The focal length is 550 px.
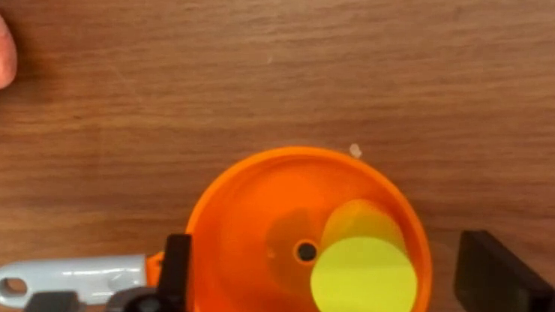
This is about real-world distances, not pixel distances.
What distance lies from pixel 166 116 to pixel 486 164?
0.131 metres

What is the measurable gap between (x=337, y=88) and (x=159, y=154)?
3.20 inches

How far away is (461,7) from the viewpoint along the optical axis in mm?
214

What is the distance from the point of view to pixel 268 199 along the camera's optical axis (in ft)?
0.724

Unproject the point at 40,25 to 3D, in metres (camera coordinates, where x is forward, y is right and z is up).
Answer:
(0.240, -0.104, 0.058)

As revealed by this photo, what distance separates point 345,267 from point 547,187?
0.331ft

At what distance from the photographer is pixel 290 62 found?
0.226 m

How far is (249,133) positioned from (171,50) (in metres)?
0.048

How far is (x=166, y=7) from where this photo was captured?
231 millimetres

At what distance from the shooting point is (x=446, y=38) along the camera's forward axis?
0.216 metres

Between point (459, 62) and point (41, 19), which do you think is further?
point (41, 19)

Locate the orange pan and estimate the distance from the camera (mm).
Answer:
(246, 251), 223 mm

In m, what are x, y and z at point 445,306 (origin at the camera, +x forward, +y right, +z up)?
(0.229, 0.069, -0.062)

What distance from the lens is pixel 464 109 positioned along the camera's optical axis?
218mm

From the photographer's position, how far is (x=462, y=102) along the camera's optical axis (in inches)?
8.58

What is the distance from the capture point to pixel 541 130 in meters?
0.215

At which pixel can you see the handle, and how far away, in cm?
[88, 279], 21.4 cm

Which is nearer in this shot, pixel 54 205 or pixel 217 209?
pixel 217 209

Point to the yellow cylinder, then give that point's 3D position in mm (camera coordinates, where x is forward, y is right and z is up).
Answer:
[364,286], at (161, 25, -38)
